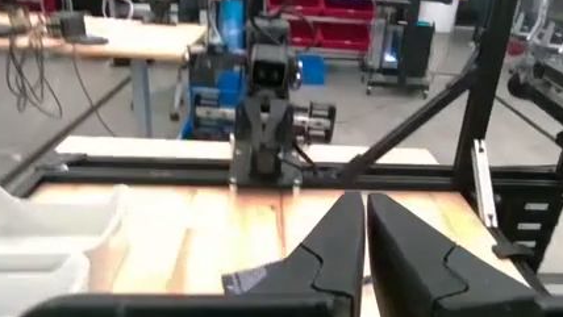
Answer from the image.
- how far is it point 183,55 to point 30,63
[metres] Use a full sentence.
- Point 183,55 and point 30,63 are 0.81 m apart.
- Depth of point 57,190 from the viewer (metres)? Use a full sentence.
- From where the picture was taken, point 57,190 is about 0.72 m away.
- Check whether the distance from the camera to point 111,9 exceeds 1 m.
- yes
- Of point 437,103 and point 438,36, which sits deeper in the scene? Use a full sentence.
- As for point 437,103 and point 438,36, the farther away is point 438,36.
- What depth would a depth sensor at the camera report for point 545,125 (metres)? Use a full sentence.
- Point 545,125 has a depth from the camera of 3.39 m.
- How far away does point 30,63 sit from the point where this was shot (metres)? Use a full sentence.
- Judging by eye, point 30,63 is 2.15 m from the camera.
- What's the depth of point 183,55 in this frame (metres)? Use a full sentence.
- Looking through the camera, point 183,55 is about 1.91 m away.
